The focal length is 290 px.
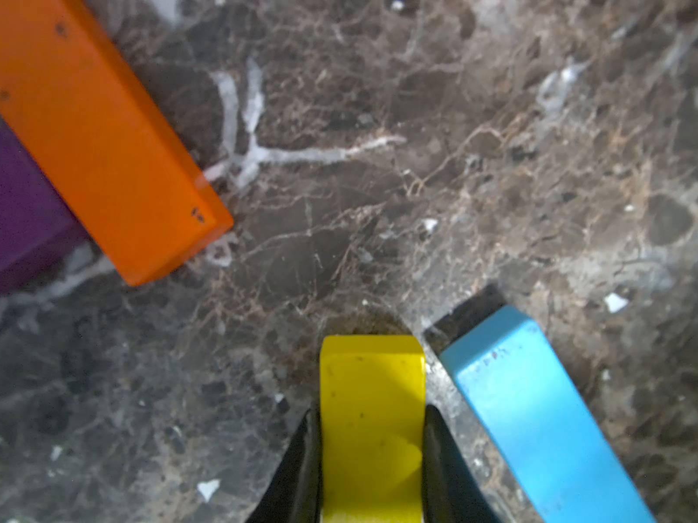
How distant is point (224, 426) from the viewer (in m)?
0.10

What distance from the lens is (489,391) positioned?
83 mm

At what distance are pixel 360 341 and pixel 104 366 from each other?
8.3 cm

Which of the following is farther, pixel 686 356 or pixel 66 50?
pixel 686 356

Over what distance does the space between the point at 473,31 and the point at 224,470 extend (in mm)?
155

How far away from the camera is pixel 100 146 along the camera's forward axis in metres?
0.08

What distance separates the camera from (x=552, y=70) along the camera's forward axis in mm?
86

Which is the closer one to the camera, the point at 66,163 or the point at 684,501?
the point at 66,163

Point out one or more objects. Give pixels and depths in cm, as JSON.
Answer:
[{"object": "yellow block", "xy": [370, 399], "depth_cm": 8.3}]

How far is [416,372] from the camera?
0.08 meters

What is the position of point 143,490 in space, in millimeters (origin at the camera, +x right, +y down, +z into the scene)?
(-69, 72, 104)

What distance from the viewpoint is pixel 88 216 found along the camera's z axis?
0.261ft

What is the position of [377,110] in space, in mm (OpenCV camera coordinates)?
(9, -43, 88)

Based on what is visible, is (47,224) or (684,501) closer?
(47,224)

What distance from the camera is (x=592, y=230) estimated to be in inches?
3.60

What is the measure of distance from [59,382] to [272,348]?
0.225 ft

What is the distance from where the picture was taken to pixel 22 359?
0.326 ft
